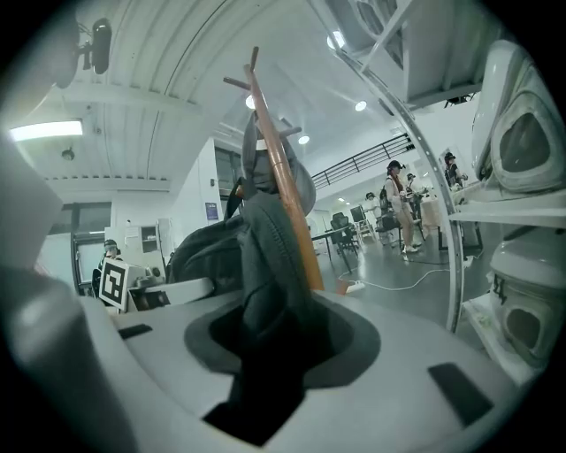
Q1. From where this photo was taken, how far away is the point at 174,197? No need to be exact.
A1. 2.4 m

Q2. What distance is the point at 327,160 from the camera at? No need to be exact.
A2. 5.6 m

Q3. The point at 204,202 is how far from the camera? No need to be exact.
A3. 2.9 m

Q4. In three-dimensional space, how far apart are the point at 185,206 and the point at 320,201? No need to be exact.
A4. 5.3 m

Q5. The point at 330,246 — depth? No need to be exact.
A5. 3.9 m

